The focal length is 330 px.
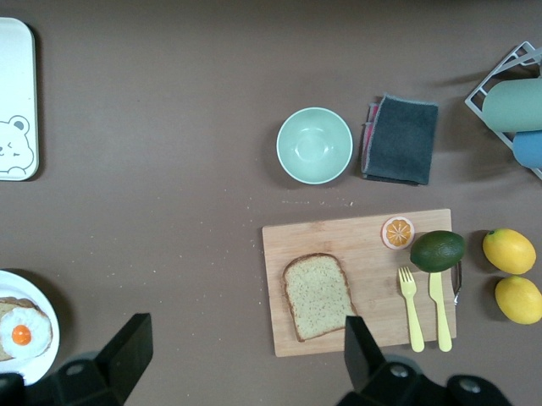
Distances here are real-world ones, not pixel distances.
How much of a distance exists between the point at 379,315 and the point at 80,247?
547 mm

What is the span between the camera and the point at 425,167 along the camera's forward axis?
554 millimetres

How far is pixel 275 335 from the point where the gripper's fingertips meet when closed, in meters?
0.453

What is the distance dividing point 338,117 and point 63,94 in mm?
468

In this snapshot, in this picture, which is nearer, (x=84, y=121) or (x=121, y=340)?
(x=121, y=340)

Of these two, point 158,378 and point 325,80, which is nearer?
point 325,80

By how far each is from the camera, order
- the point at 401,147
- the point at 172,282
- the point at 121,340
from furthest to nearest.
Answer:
the point at 172,282
the point at 401,147
the point at 121,340

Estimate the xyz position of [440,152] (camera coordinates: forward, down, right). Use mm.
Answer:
(569, -90, 293)

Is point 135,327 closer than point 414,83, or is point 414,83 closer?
point 135,327

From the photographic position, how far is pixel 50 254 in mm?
583

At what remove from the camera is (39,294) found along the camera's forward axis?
55.5 cm

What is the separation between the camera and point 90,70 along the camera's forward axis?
1.824ft

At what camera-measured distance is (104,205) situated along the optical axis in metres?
0.575

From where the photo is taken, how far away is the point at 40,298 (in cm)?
55.6

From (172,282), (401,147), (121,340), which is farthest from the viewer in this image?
(172,282)

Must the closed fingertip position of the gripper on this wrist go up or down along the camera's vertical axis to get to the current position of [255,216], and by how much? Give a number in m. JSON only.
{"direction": "up", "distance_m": 0.039}

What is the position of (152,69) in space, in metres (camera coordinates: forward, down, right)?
(0.556, -0.230, -0.206)

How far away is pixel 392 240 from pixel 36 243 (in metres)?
0.630

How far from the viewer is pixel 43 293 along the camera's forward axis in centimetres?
59.0

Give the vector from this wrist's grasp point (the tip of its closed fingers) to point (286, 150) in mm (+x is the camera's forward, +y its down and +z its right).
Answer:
(381, -150, 33)

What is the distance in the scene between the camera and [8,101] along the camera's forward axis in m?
0.555

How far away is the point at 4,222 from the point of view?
0.578m

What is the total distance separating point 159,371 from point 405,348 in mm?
455

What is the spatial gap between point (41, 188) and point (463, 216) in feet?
2.458

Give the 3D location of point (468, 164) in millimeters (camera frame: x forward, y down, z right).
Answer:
(571, -70, 343)

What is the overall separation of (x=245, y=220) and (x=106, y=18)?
416 mm

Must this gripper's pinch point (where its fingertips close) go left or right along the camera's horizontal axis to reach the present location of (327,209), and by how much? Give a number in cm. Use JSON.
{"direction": "right", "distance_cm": 10.6}
